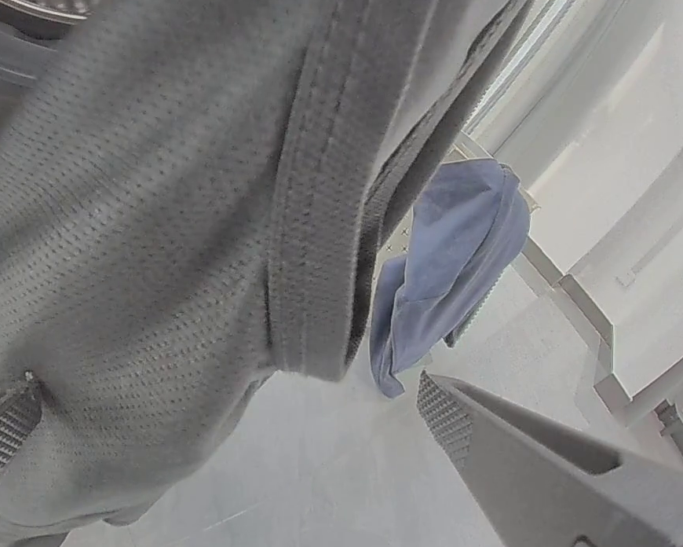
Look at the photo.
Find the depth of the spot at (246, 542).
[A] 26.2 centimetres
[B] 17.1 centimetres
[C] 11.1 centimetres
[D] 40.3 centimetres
[D] 40.3 centimetres

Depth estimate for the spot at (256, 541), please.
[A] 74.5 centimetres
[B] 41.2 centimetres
[B] 41.2 centimetres

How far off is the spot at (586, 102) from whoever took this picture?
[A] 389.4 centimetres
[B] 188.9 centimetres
[B] 188.9 centimetres

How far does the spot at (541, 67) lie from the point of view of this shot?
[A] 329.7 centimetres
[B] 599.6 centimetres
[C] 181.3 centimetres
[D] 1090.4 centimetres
[C] 181.3 centimetres

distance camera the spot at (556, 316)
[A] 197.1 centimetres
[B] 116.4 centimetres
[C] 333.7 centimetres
[A] 197.1 centimetres

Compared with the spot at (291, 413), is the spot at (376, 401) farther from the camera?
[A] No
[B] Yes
[B] Yes

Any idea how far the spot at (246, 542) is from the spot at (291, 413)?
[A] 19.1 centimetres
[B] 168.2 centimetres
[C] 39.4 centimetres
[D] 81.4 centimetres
[A] 19.1 centimetres

